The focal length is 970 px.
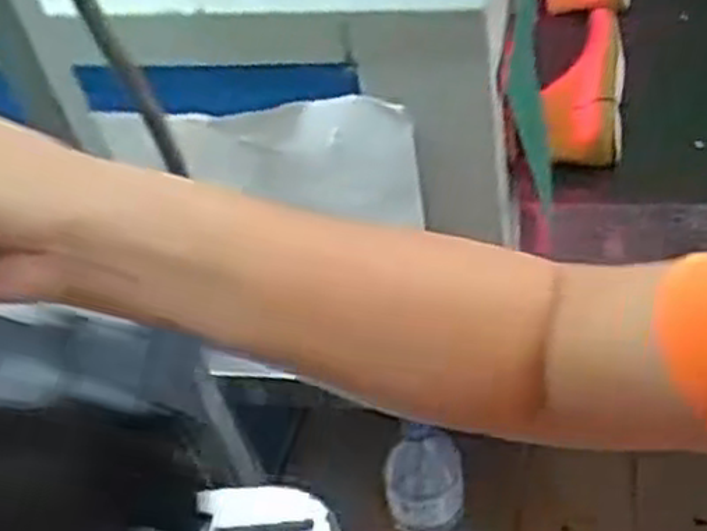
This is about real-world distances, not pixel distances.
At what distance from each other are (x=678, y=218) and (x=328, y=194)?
1.223 ft

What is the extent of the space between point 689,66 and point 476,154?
0.483 m

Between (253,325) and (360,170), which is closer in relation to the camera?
(253,325)

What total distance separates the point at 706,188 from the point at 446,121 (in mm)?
448

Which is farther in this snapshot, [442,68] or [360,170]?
[360,170]

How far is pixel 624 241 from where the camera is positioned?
958 mm

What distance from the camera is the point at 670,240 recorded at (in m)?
0.959

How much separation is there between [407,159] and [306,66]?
121 millimetres

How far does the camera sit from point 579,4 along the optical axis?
47.51 inches

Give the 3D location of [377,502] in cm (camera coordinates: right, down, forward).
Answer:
(2.9, 28.8, 119.2)

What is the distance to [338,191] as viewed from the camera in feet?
2.714

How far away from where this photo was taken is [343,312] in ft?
1.254

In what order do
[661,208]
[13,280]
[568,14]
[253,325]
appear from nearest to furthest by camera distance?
1. [13,280]
2. [253,325]
3. [661,208]
4. [568,14]

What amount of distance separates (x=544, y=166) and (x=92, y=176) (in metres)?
0.778

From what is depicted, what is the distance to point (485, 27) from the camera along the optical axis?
694 mm

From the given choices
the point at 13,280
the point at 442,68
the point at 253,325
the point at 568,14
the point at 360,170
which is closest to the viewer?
the point at 13,280

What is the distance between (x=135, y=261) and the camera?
32.8cm

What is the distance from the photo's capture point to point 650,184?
105.2 cm

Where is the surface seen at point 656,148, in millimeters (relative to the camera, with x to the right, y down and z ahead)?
(339, -131, 1063)

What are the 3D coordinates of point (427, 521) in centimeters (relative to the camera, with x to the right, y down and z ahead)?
(8.4, 28.9, 110.2)

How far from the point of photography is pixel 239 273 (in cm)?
35.2

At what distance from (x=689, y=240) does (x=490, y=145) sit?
0.311 meters

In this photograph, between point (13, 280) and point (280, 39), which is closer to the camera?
point (13, 280)
